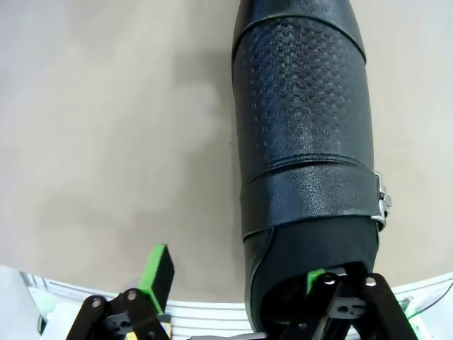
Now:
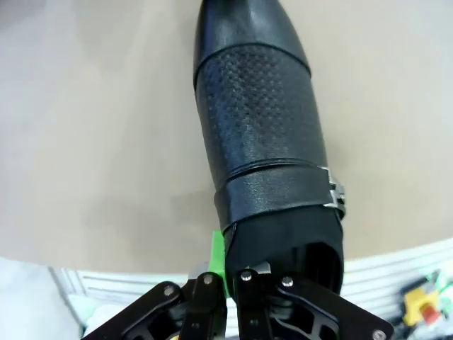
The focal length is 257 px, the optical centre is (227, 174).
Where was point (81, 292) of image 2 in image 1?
[41, 285]
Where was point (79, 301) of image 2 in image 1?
[39, 295]
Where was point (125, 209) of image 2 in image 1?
[94, 223]
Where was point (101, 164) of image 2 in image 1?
[69, 168]
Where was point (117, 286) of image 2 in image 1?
hidden
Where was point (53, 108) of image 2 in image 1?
[20, 92]
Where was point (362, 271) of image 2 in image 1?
hidden
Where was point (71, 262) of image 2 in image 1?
[31, 268]
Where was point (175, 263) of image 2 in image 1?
hidden
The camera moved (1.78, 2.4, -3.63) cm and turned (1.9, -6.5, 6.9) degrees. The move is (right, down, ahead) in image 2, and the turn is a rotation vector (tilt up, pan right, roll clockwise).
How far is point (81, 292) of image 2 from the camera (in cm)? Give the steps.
In image 1: (41, 285)
Lens distortion: too large to triangulate
Depth by eye ≈ 45.7 cm
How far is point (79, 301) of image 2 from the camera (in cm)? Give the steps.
In image 1: (39, 295)
Lens distortion: too large to triangulate
Depth by eye ≈ 45.3 cm
